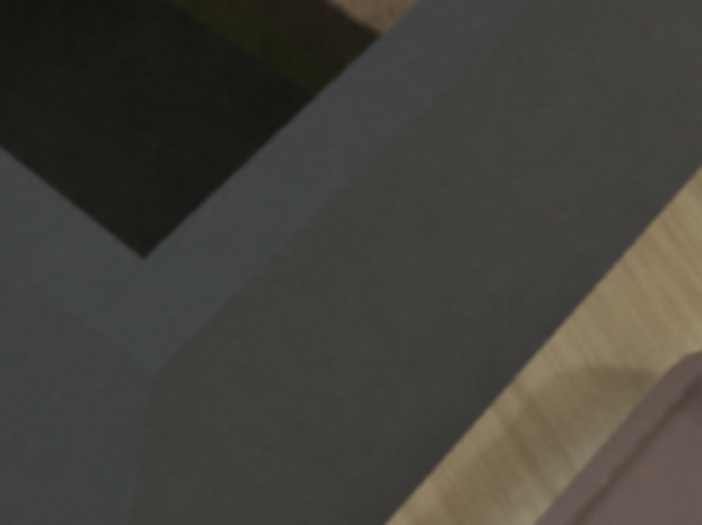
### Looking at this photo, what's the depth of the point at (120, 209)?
Approximately 20.0 inches.

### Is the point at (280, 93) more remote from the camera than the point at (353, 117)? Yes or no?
Yes

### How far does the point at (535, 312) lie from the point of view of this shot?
Approximately 18.2 inches.

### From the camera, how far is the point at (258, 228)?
Close to 10.0 inches.

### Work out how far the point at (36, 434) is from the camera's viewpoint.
Roughly 10.9 inches.

